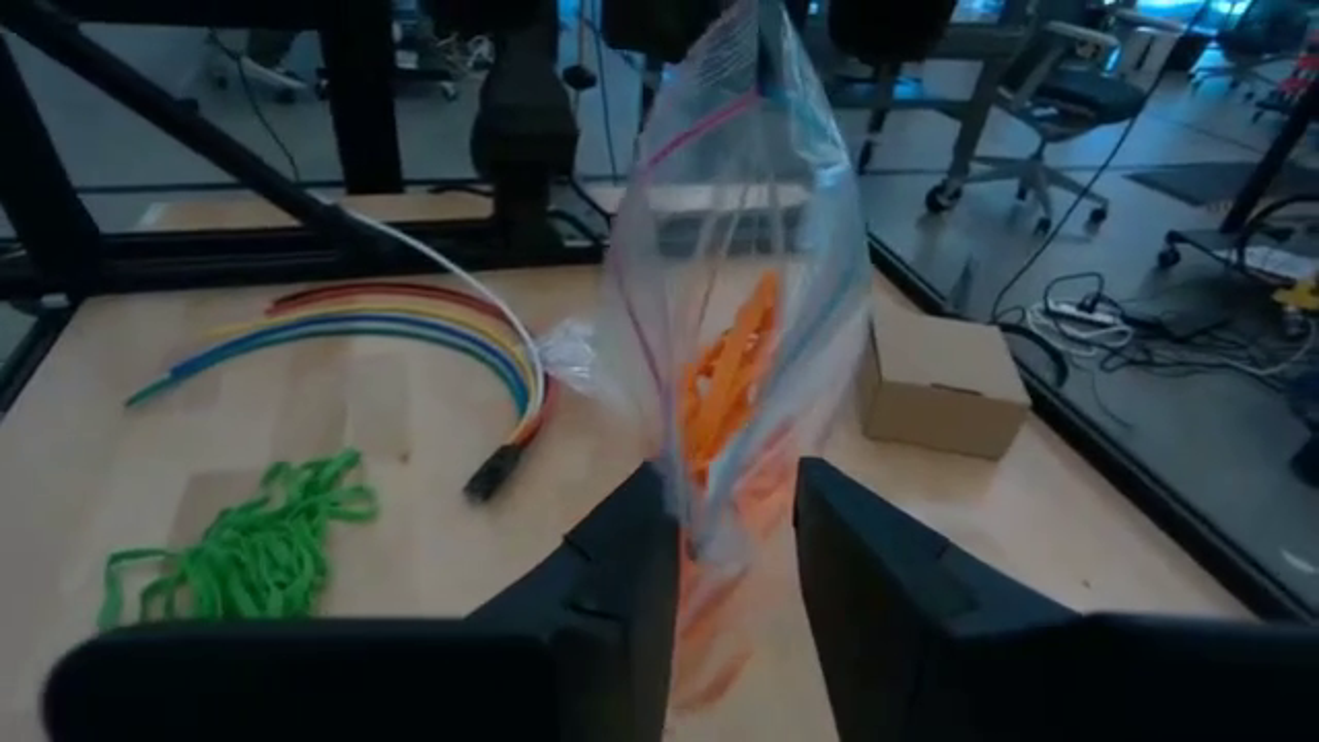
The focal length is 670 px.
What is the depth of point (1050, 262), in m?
2.578
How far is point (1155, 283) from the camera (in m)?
2.503
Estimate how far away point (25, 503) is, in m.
0.374
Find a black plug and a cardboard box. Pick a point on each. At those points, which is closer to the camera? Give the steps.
Black plug: at (483, 485), depth ≈ 40.8 cm
Cardboard box: at (944, 400), depth ≈ 46.7 cm
Comparison: 40.8 < 46.7
Closer to the camera: black plug
